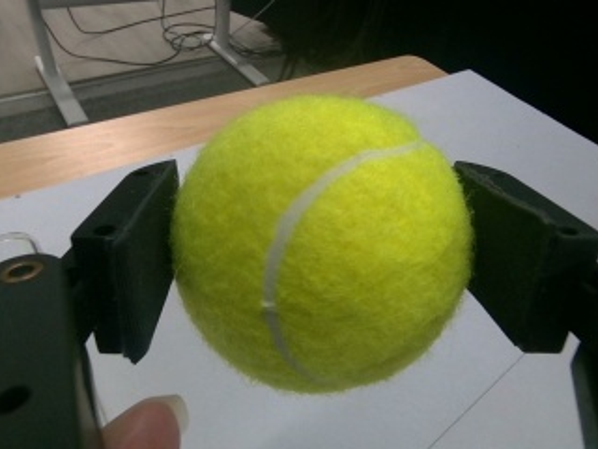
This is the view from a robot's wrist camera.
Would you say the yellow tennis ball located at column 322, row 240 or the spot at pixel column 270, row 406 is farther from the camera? the spot at pixel column 270, row 406
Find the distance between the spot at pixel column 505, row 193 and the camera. about 3.6 inches
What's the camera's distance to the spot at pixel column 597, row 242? about 3.0 inches
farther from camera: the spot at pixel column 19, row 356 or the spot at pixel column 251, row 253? the spot at pixel column 251, row 253
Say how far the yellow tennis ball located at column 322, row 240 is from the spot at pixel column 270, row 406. about 7.2 inches
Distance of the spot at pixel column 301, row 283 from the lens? about 3.0 inches
